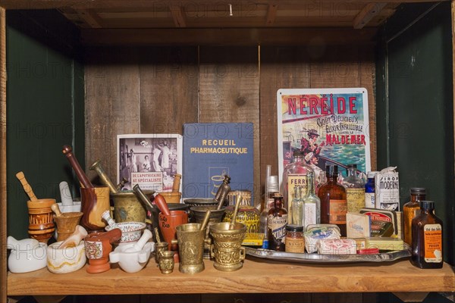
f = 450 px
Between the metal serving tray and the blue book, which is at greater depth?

blue book

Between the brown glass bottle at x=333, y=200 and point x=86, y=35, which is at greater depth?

point x=86, y=35

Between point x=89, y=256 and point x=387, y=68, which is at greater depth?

point x=387, y=68

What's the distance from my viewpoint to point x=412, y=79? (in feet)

4.2

